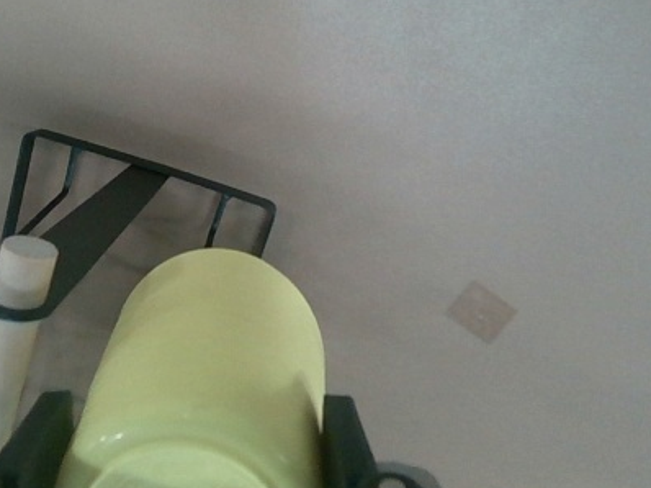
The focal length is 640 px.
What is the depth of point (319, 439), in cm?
14.1
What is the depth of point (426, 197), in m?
0.32
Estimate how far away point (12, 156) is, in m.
0.33
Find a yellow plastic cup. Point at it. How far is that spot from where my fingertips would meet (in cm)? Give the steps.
Where the fingertips would meet: at (201, 424), depth ≈ 16.4 cm
Yellow plastic cup: at (190, 485), depth ≈ 11.8 cm
Ahead = object depth - fingertip depth = 11.8 - 16.4 = -4.6 cm
Right of the fingertips ≈ 0.1 cm
Down from the fingertips ≈ -0.5 cm
Distance = √(ahead² + right² + down²) = √((-4.6)² + 0.1² + (-0.5)²) = 4.6 cm
